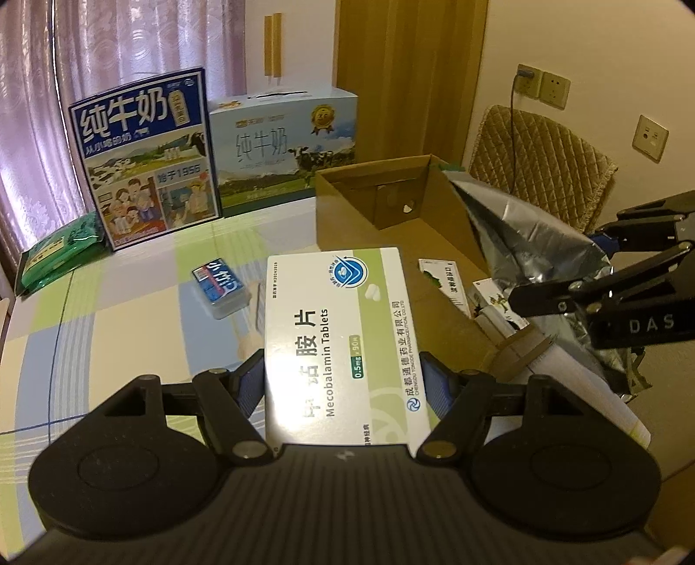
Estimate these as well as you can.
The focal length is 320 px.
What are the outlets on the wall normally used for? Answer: They are used to plug in electrical devices for power.
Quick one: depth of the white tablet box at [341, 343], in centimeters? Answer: 14.1 cm
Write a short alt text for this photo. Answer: A robot gripper holding a medicine box over a cluttered table.
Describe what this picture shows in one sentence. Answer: A black robotic gripper holds a white and green medicine box above a checked tablecloth, with an open cardboard box, milk cartons and other packages around it, and a second black gripper by a silvery bag on the right.
